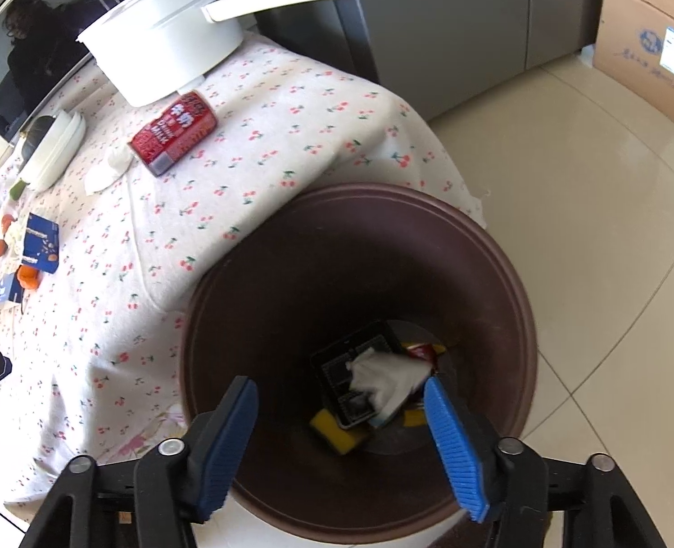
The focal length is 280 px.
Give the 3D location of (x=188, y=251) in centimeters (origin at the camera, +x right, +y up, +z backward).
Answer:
(-11.2, 1.8, -22.2)

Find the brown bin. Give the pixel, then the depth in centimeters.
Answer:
[499, 266], 18.0 centimeters

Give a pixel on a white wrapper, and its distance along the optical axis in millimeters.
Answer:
(387, 378), 381 millimeters

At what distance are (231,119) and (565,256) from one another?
500 mm

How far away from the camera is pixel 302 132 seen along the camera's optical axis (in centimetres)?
24.7

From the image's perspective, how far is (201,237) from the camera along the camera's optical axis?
8.85 inches

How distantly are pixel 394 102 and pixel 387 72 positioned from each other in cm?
25.3

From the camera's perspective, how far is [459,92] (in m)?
0.519

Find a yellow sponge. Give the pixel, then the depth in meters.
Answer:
[337, 430], 0.348 meters

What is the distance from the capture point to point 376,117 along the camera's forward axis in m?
0.235

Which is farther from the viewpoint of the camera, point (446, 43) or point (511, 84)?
point (511, 84)

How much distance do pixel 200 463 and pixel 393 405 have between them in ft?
1.138

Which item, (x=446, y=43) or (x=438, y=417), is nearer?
(x=438, y=417)

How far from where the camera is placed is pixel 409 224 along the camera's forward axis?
23.7 cm

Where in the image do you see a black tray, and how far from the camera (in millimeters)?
[342, 374], 396 millimeters

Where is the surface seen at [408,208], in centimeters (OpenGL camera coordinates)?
(5.2, 4.8, -22.3)

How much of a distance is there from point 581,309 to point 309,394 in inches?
16.31

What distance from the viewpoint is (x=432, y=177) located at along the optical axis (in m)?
0.297

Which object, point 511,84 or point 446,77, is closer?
point 446,77

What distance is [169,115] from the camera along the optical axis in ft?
0.828

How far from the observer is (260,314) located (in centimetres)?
30.1
